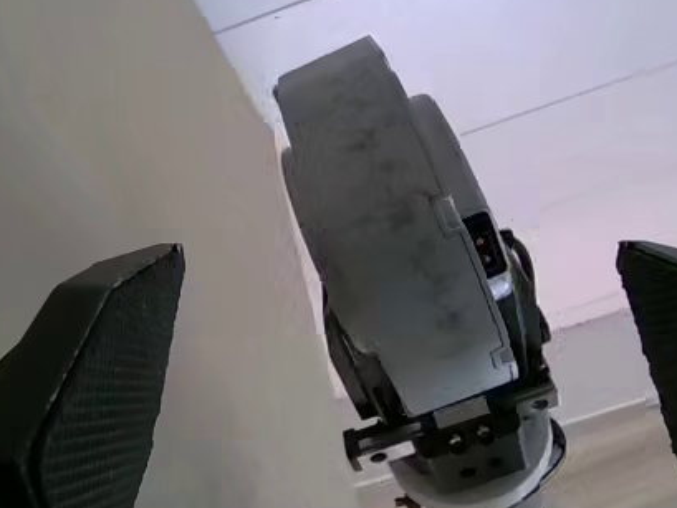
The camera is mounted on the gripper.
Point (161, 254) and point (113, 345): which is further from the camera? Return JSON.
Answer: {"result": "point (161, 254)"}
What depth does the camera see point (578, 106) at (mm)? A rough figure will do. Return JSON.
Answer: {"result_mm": 859}
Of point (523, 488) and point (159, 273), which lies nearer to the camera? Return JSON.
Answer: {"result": "point (159, 273)"}
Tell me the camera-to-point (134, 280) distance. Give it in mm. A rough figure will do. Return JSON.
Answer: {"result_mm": 84}
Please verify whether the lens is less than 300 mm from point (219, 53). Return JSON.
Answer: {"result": false}
